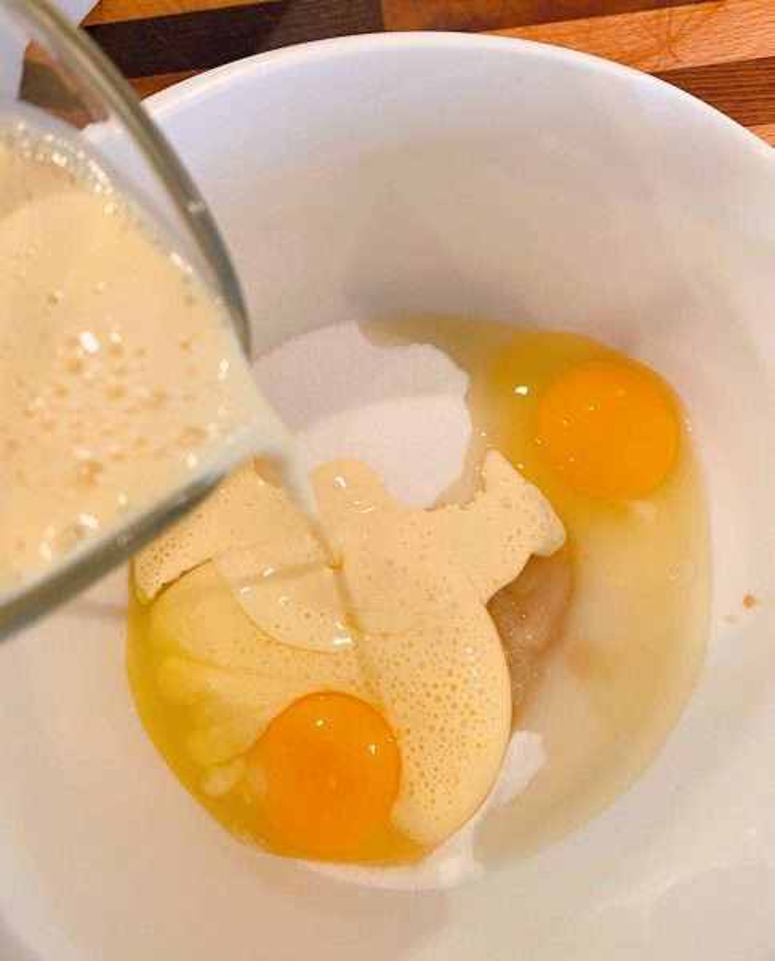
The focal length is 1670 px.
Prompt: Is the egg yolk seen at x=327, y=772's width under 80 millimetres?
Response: yes

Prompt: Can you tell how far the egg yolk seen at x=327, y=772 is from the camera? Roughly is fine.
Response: around 416 millimetres

